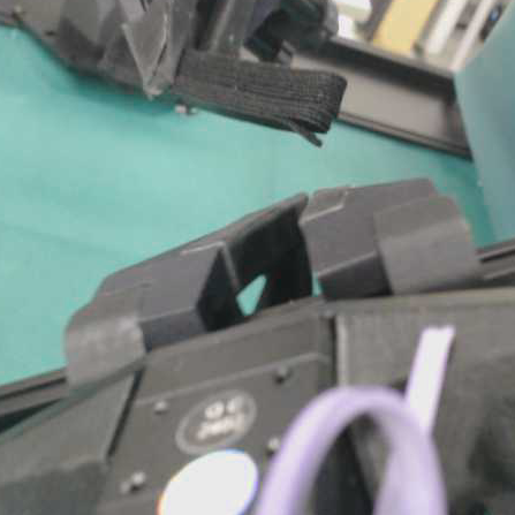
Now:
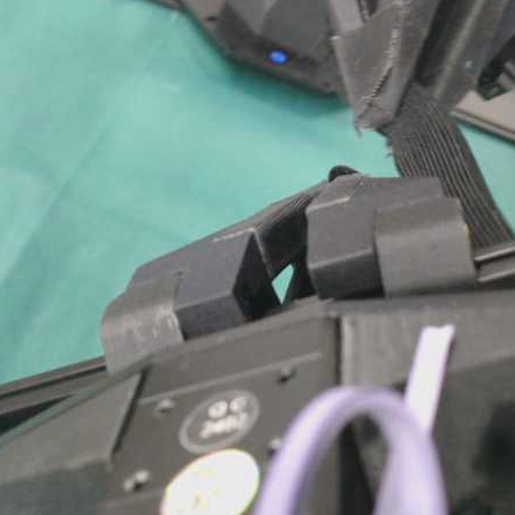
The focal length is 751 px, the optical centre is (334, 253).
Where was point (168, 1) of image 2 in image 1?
[7, 20]
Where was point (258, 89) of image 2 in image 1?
[102, 95]
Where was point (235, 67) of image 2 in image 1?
[77, 76]
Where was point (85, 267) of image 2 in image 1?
out of view
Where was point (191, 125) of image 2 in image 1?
[40, 132]
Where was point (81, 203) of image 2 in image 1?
out of view
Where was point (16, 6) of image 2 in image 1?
out of view
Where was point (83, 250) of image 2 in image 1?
out of view
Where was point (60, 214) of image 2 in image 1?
out of view
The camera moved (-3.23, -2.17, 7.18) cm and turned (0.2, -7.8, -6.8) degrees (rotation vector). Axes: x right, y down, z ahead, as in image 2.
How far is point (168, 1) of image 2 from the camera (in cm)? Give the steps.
Match in image 1: (7, 20)
Lens distortion: small
With the camera's turn undone = (7, 20) rotated by (-0.2, 7.8, 6.8) degrees = (150, 4)
Shift in x = 150 - 168 = -18 px
Pixels from centre = 150 - 334 = -184 px
Depth = (focal length * move right - pixels from centre * move ahead) / shift = (751 * (-3.23) - (-184) * 7.18) / (-18) = (-2425.73 - (-1321.12)) / (-18) = -1104.61 / (-18) = 61.4 cm
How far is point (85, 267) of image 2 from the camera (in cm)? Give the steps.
Match in image 1: out of view, so can't triangulate
Estimated depth ~ 41.3 cm
